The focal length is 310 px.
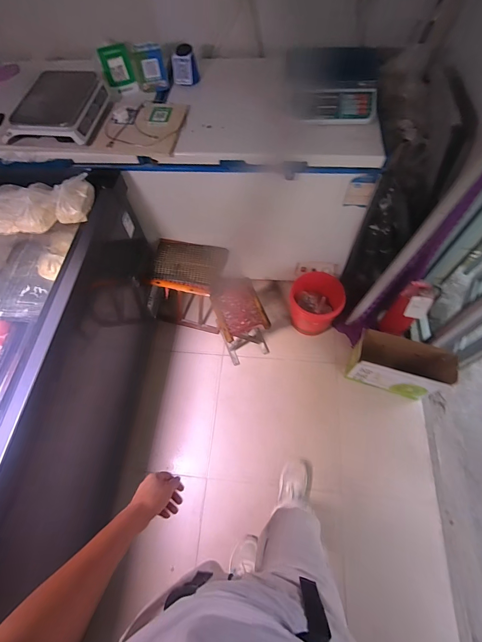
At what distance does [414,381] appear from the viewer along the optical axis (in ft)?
5.218

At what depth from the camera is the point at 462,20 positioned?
3.752 ft

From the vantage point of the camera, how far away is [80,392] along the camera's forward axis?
1.595m

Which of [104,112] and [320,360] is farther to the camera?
[320,360]

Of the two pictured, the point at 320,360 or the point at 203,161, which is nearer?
the point at 203,161

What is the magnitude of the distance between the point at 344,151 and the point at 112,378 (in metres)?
1.515

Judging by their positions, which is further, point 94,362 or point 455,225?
point 94,362

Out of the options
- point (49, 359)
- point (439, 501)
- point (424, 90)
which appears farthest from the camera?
point (439, 501)

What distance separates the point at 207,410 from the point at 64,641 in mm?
1252

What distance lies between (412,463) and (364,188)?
1.321 meters

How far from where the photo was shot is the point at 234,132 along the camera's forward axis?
4.000 feet

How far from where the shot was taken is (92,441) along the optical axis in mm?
1573

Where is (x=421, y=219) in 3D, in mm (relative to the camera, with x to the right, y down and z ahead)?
(773, -434, 1336)

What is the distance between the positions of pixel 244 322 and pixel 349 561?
3.781 ft

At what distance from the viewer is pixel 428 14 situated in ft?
4.013

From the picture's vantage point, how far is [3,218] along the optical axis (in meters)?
1.111

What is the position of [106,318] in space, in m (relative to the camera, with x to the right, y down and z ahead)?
(-0.796, -0.016, 1.847)

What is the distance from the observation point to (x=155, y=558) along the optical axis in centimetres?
134.3

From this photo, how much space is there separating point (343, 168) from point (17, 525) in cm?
198.0

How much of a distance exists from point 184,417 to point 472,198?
1627mm

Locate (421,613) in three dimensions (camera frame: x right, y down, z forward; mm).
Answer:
(750, 1216, 1296)

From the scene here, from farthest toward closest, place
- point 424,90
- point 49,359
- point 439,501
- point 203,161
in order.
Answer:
1. point 439,501
2. point 424,90
3. point 203,161
4. point 49,359

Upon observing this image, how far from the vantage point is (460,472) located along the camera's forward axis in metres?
1.557
